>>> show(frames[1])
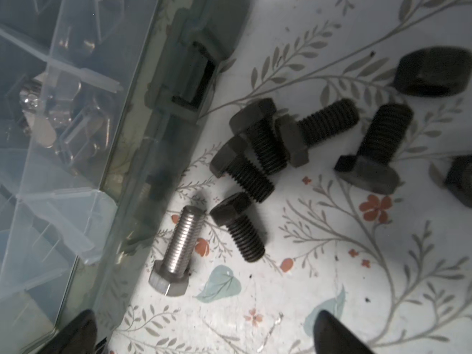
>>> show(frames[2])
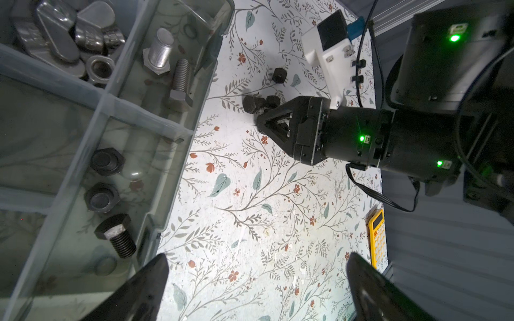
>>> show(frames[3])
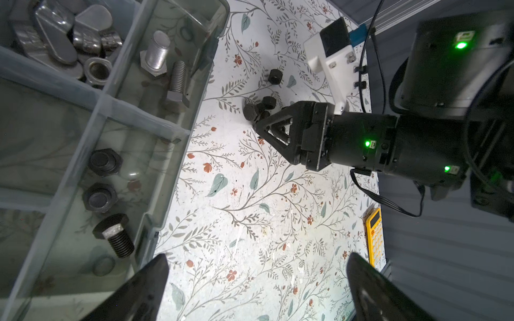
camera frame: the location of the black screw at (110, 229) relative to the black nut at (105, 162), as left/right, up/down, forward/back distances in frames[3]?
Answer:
Right: 0.007 metres, down: 0.051 metres, back: 0.004 metres.
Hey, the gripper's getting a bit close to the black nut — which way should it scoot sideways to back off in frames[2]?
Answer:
Right.
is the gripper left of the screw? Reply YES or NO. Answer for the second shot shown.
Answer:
NO.
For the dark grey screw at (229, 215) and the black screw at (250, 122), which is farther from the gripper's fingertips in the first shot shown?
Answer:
The black screw.
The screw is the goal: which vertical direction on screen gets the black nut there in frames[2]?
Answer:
Down.
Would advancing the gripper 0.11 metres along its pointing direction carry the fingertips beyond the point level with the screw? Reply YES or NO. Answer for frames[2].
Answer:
YES.
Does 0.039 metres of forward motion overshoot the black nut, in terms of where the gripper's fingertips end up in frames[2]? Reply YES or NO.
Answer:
NO.
